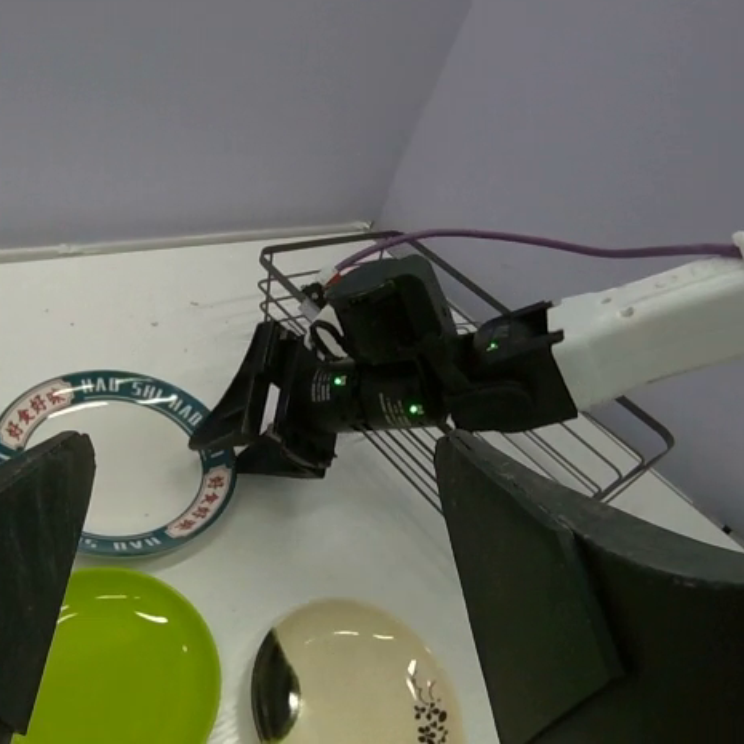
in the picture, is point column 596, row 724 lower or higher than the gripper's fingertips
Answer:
lower
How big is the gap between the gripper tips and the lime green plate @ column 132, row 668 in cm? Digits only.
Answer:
32.3
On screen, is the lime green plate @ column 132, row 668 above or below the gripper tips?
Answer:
below
